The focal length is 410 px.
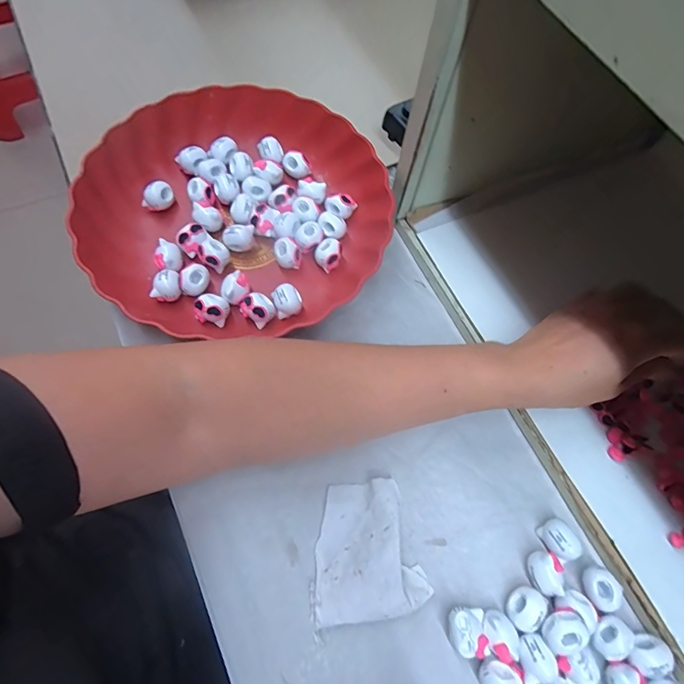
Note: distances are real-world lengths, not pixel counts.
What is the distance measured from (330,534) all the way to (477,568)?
0.103m

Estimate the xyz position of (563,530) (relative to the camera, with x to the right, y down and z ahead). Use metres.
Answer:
(0.150, 0.128, 0.278)

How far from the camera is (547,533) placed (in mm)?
281

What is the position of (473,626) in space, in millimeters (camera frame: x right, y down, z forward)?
(81, 175, 253)

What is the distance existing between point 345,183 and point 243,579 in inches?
12.96

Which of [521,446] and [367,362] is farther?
[521,446]

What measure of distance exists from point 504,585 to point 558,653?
4.3cm

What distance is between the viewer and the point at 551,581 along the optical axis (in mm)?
264

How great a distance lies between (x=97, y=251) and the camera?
1.029 feet

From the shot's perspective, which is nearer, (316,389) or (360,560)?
(316,389)

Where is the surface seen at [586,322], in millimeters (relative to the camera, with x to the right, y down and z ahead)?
(157, -12, 263)

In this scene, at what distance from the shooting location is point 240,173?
376 millimetres

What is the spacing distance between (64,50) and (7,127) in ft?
1.511

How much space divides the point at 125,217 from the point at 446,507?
35.1 centimetres

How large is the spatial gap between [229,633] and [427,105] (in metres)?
0.361

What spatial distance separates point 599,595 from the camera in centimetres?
26.6

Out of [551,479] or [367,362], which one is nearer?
[367,362]

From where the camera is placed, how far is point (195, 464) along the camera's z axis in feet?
0.775

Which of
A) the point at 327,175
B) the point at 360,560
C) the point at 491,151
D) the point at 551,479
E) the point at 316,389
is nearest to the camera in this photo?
the point at 316,389

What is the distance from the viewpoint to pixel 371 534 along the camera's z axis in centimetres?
27.5

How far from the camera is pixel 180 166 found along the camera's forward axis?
379 mm

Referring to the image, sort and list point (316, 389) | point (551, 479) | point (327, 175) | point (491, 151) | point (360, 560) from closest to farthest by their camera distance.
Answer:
point (316, 389) < point (360, 560) < point (551, 479) < point (491, 151) < point (327, 175)

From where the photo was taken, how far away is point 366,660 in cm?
25.6
